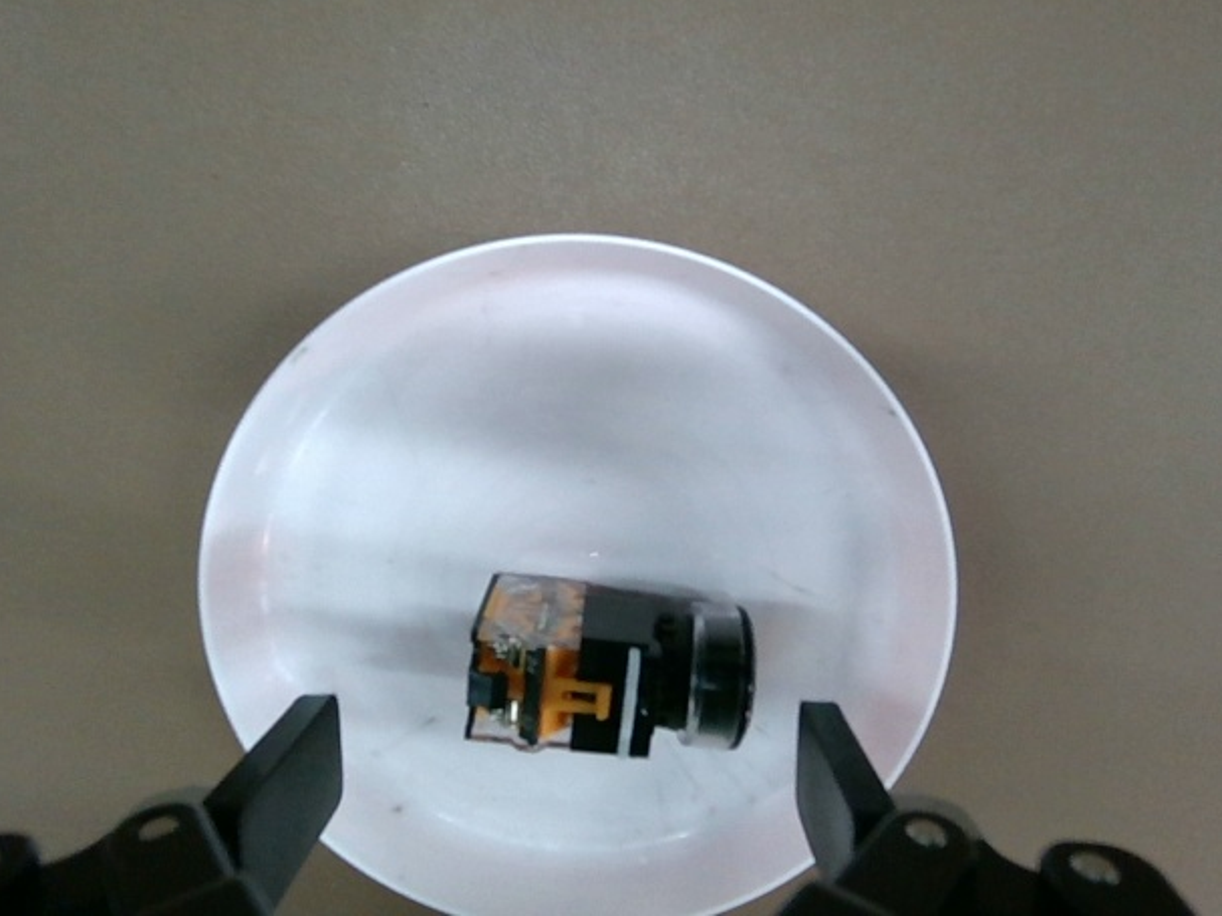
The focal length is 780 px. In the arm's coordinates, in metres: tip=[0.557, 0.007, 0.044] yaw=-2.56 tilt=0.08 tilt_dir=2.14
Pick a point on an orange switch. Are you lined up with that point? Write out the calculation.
Orange switch: pixel (602, 677)
Going straight down, the gripper lands at: (578, 689)
Offset right in the image ~ 0.006 m
Offset up in the image ~ 0.003 m
Image right, in the arm's axes = (cos(yaw), sin(yaw)) = (cos(-2.56), sin(-2.56)) = (-0.836, -0.549)
Image up, in the arm's axes = (-sin(yaw), cos(yaw)) = (0.549, -0.836)
Move = offset right * image right + offset up * image up = 0.006 * (-0.836, -0.549) + 0.003 * (0.549, -0.836) = (-0.003, -0.006) m
New position = tip + move = (0.557, 0.007) + (-0.003, -0.006) = (0.554, 0.001) m
Distance to move = sqrt((-0.003)**2 + (-0.006)**2) = 0.007 m
Lined up (within 0.02 m)? 0.007 < 0.02, so yes
